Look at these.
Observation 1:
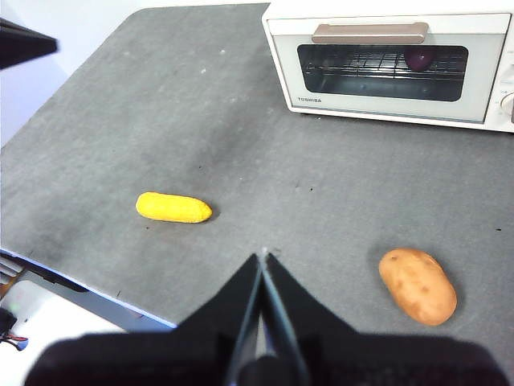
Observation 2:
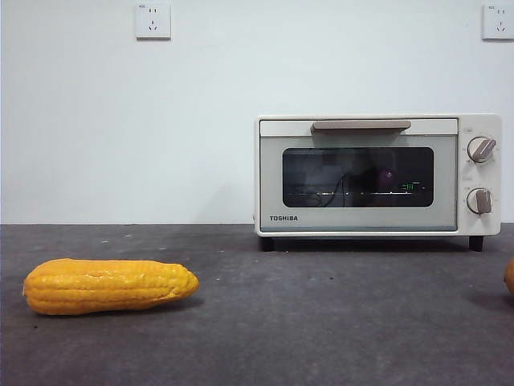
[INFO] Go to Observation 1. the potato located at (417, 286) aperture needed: 2.4 inches
